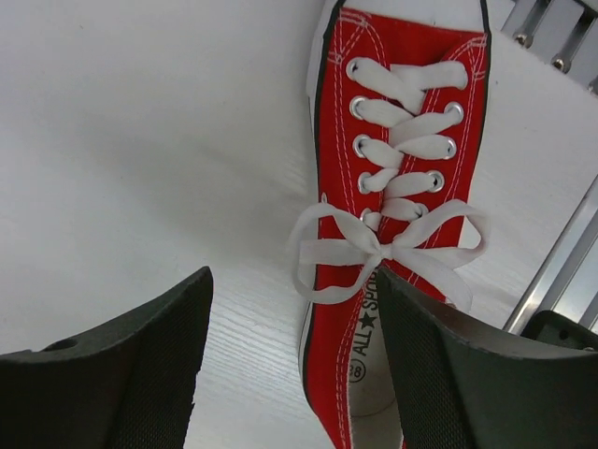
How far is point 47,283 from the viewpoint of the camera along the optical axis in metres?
0.197

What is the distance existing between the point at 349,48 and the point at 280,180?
0.074 meters

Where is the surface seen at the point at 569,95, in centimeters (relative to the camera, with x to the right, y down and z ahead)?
(15.5, -7.4, 20.6)

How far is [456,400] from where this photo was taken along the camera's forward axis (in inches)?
2.90

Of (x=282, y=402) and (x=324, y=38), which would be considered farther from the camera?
(x=282, y=402)

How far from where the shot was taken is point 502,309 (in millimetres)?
219

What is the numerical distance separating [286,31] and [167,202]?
11.0 cm

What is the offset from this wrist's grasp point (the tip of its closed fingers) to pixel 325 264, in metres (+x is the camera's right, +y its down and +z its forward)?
(0.014, -0.005, 0.003)

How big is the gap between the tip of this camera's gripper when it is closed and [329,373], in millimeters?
52

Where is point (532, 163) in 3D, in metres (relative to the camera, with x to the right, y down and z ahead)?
(0.136, -0.036, 0.209)

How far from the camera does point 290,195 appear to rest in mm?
201

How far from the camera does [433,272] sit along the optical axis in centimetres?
14.5

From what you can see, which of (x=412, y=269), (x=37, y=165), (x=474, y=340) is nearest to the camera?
(x=474, y=340)

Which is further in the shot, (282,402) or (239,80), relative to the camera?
(282,402)

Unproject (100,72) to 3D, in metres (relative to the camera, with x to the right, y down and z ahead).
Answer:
(-0.102, -0.079, 0.187)

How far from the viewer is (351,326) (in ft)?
0.519

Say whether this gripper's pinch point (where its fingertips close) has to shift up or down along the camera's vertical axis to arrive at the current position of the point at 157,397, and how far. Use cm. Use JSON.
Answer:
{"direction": "down", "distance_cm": 2.2}

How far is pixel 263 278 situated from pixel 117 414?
0.136m

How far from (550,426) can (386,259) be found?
0.333 feet

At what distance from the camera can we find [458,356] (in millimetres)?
73

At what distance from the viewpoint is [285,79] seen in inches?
7.61

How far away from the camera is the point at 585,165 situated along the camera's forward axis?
0.696ft

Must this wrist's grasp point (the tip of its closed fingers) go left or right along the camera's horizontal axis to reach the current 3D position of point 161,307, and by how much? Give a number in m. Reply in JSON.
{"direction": "left", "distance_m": 0.036}

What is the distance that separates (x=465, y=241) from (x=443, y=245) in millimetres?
62

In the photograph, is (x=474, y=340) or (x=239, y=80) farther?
(x=239, y=80)

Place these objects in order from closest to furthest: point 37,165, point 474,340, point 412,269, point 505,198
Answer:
point 474,340 → point 412,269 → point 37,165 → point 505,198

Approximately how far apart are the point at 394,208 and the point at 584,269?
15.3 centimetres
